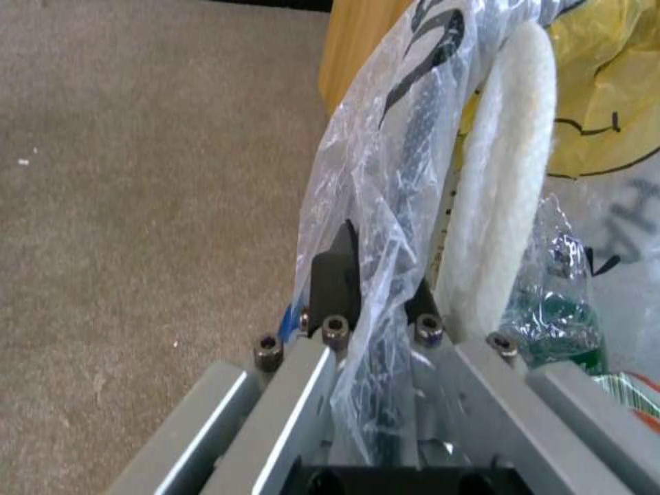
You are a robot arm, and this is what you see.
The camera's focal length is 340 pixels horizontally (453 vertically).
Prompt: Which one is closer to the lens, the spot at pixel (271,38) or the spot at pixel (85,256), in this image?
[A] the spot at pixel (85,256)
[B] the spot at pixel (271,38)
Response: [A] the spot at pixel (85,256)

Prompt: Pick the farther one: the spot at pixel (55,233) or the spot at pixel (258,201).
[A] the spot at pixel (258,201)
[B] the spot at pixel (55,233)
Response: [A] the spot at pixel (258,201)

Prompt: how far is the spot at pixel (271,38) from the spot at pixel (55,233) in real life
[A] 52.4 cm
[B] 6.0 cm
[C] 25.5 cm
[D] 12.4 cm
Response: [A] 52.4 cm

Prompt: Give the depth of the spot at pixel (93,232) relative to the camera.
[A] 14.4 cm
[B] 42.5 cm
[C] 24.8 cm
[D] 8.4 cm
Response: [B] 42.5 cm

Prompt: Work out whether the spot at pixel (113,259) or the spot at pixel (74,49) is the more distant one.
[A] the spot at pixel (74,49)
[B] the spot at pixel (113,259)
Response: [A] the spot at pixel (74,49)

Prompt: Checking: how far is the spot at pixel (74,49) from the spot at pixel (258,201)?
[A] 181.8 cm
[B] 83.2 cm
[C] 38.1 cm
Response: [C] 38.1 cm

Prompt: Please estimate how far the spot at pixel (113,259) lies from the spot at pixel (85,256).
[A] 4.4 cm
[B] 3.1 cm
Response: [B] 3.1 cm

